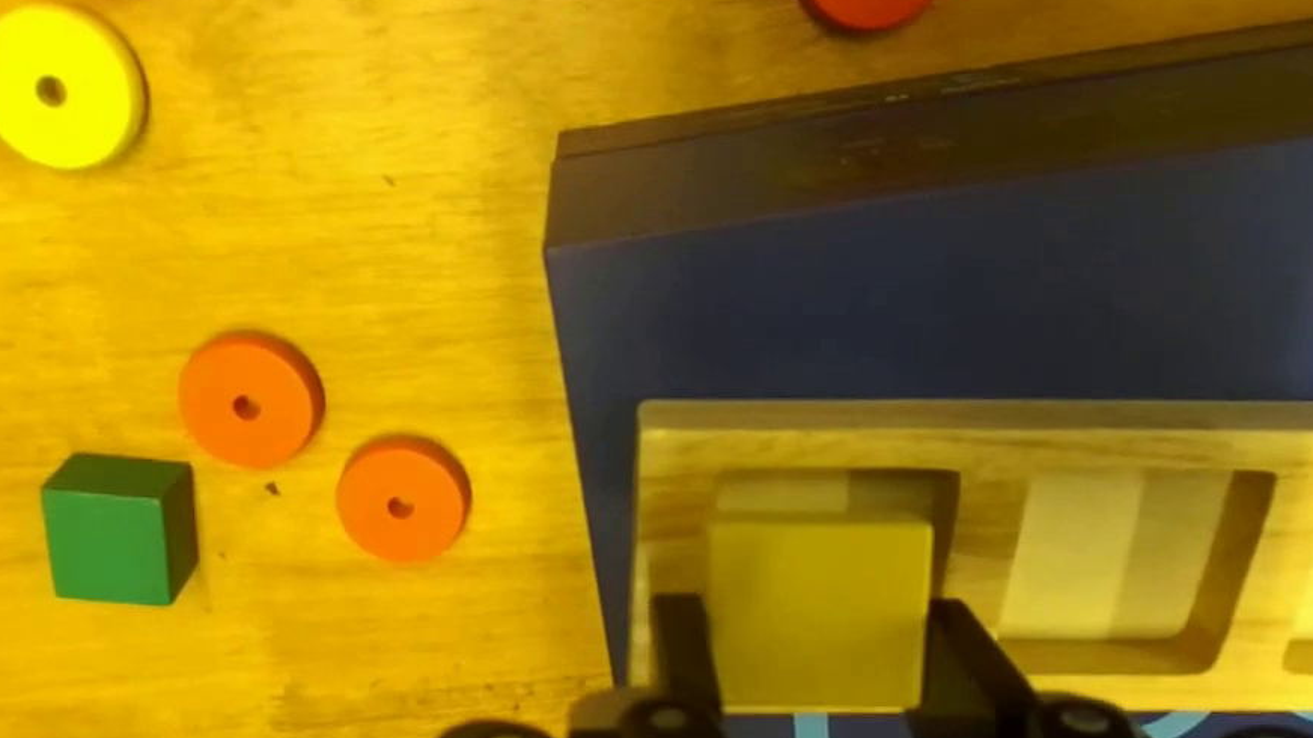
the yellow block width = 3cm.
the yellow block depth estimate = 16cm.
